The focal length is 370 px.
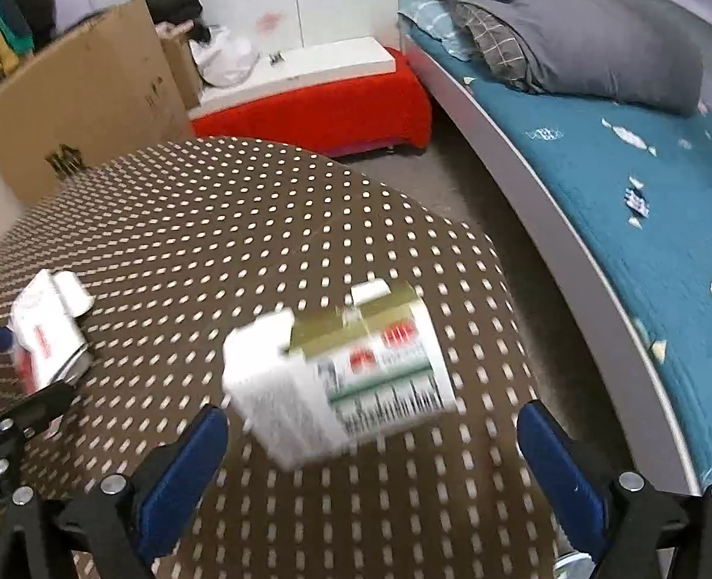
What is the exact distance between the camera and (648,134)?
720 mm

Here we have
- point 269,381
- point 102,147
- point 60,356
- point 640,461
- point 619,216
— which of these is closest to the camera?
point 269,381

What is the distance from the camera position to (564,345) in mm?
865

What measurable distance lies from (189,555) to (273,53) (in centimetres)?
148.4

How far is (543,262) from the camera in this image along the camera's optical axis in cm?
101.4

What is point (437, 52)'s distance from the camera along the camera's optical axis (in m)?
0.990

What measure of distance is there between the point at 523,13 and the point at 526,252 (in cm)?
71.0

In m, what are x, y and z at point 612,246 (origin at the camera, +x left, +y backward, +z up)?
(-0.436, -0.520, 0.078)

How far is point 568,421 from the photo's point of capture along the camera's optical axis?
0.757 m

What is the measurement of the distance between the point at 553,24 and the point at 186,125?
1.059 meters

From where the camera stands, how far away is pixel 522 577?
10.3 cm

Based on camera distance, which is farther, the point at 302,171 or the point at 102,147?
the point at 102,147

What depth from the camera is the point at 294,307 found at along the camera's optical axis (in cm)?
18.3

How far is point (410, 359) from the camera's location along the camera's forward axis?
0.126m

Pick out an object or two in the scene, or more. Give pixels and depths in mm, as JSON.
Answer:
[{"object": "green-labelled carton", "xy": [341, 377], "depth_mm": 127}]

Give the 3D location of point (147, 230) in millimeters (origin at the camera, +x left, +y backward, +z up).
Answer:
(148, -231, 43)

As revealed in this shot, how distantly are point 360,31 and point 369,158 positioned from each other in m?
0.532

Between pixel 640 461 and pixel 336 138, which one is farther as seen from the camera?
pixel 336 138
